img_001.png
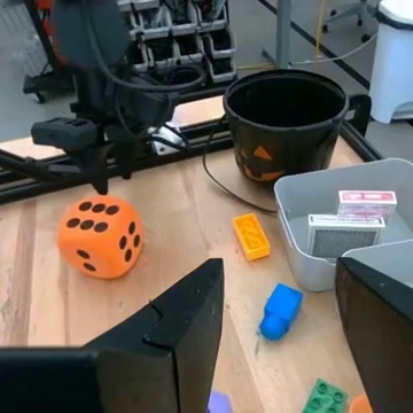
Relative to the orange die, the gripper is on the right.
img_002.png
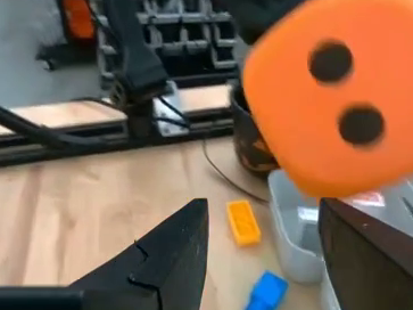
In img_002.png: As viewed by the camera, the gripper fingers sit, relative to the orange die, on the left.
